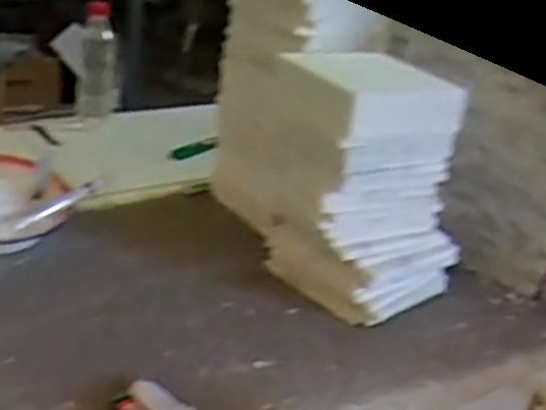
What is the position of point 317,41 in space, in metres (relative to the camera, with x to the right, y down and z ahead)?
(0.065, -0.237, 1.089)

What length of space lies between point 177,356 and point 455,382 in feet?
0.971

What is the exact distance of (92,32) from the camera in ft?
4.233

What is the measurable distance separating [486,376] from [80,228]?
1.677 ft

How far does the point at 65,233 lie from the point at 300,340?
12.73 inches

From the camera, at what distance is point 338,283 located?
873 millimetres

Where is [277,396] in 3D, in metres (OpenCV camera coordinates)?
(0.004, 0.184, 0.717)

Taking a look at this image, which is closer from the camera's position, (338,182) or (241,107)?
(338,182)

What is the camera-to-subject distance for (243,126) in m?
1.026

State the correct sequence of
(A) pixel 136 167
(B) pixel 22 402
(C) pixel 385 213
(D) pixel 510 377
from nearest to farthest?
1. (B) pixel 22 402
2. (D) pixel 510 377
3. (C) pixel 385 213
4. (A) pixel 136 167

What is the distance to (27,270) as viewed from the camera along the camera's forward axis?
87.2 cm

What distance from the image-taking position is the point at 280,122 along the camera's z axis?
36.33 inches

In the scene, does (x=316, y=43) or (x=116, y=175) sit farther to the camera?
(x=116, y=175)

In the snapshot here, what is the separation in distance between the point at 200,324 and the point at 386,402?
0.217 metres

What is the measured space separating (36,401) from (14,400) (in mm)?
19

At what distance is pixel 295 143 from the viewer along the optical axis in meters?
0.891

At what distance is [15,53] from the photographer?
8.347 feet

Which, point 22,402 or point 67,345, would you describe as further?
point 67,345

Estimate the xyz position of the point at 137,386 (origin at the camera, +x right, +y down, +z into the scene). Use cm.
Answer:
(-12.4, 16.6, 67.8)

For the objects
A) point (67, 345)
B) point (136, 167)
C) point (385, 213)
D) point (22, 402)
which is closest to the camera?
point (22, 402)

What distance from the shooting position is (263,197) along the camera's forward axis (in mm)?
1000

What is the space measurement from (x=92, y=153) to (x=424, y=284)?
2.171 feet

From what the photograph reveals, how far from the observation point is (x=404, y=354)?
0.828 meters
